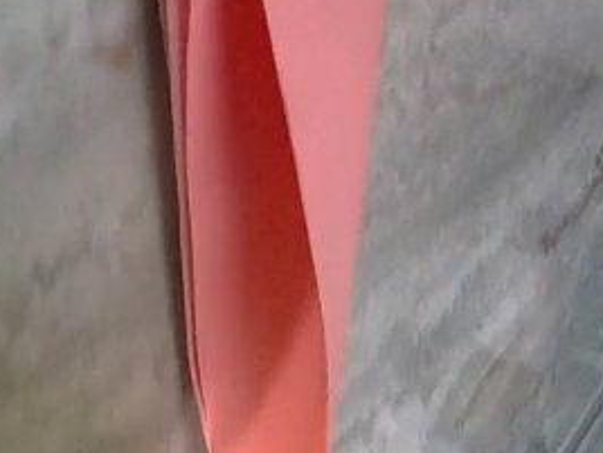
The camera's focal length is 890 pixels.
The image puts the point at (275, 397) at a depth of 10 cm.
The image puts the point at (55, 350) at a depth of 8 cm.
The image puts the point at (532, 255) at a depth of 18 cm.
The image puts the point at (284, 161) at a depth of 9 cm.
